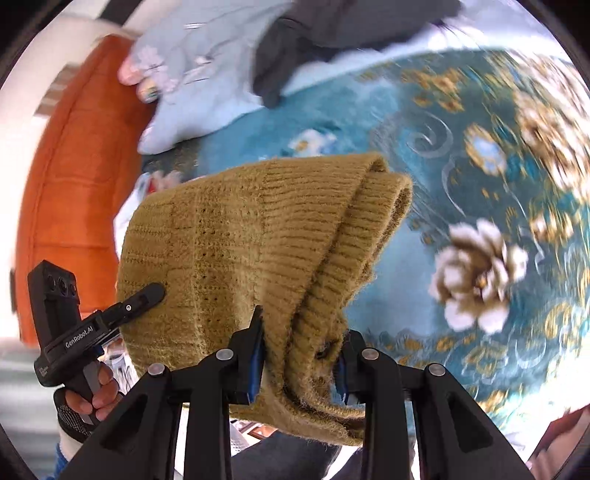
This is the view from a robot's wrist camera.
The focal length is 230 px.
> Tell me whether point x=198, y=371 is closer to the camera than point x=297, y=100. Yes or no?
Yes.
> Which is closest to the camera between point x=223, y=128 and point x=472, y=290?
point x=472, y=290
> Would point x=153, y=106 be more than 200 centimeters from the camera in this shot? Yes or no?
No.
